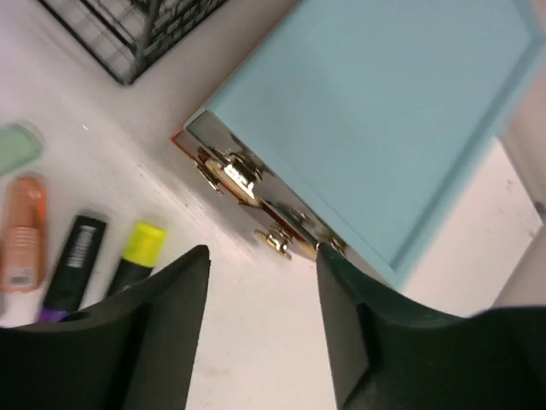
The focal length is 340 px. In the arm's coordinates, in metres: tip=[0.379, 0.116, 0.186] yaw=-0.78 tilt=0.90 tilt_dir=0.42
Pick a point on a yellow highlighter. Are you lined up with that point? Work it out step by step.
Yellow highlighter: at (139, 258)
Where the gripper would land if lowered straight down: (192, 220)
Gap right in the image ~ -0.045 m
Gap up in the image ~ -0.027 m
Image right, in the arm's axes = (cos(yaw), sin(yaw)) = (cos(-0.78), sin(-0.78)) = (0.711, -0.703)
Image up, in the arm's axes = (-sin(yaw), cos(yaw)) = (0.703, 0.711)
Move = gap right * image right + gap up * image up = -0.045 * (0.711, -0.703) + (-0.027) * (0.703, 0.711) = (-0.051, 0.012) m
Target = tip + move = (0.379, 0.116) + (-0.051, 0.012) = (0.328, 0.128) m
Distance to move = sqrt((-0.051)**2 + 0.012**2) = 0.052 m
Lined up (within 0.02 m)? 0.052 >= 0.02, so no
